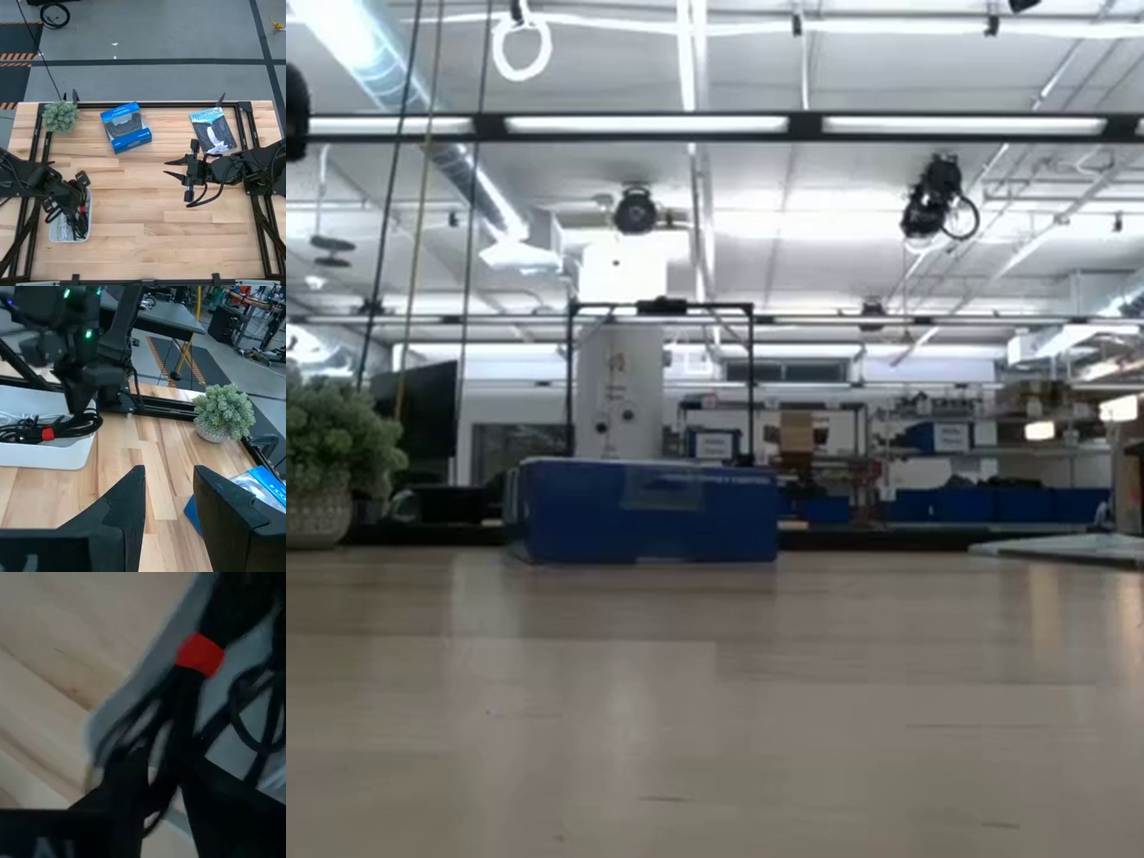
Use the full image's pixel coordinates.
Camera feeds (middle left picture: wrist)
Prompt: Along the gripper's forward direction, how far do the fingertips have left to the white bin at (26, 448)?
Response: The forward distance from the fingertips along the approach axis to the white bin at (26, 448) is 29.0 cm.

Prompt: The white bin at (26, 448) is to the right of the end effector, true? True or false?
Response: false

